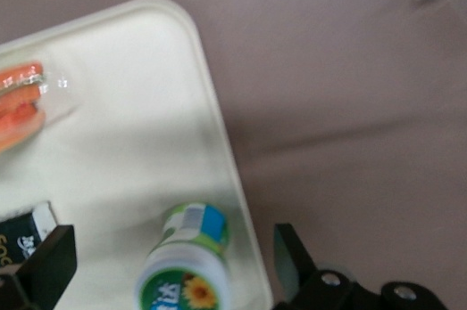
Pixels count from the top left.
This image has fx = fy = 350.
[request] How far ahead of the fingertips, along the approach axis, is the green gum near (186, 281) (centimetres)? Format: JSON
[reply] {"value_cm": 2.2}
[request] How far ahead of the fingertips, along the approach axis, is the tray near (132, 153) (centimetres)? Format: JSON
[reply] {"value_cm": 11.1}
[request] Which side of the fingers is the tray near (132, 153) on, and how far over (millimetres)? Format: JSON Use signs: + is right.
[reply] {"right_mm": -42}
